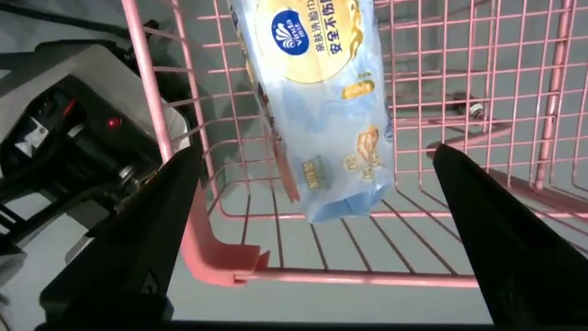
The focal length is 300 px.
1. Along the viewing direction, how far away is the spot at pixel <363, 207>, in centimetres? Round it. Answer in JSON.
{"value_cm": 20}
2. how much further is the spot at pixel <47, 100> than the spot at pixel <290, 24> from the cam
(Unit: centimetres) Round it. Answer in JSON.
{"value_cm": 52}
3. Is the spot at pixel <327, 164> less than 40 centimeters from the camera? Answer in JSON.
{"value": true}
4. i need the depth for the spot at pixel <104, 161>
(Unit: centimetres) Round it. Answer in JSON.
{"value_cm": 74}
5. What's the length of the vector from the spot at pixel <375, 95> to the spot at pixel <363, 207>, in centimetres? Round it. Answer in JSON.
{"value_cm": 7}
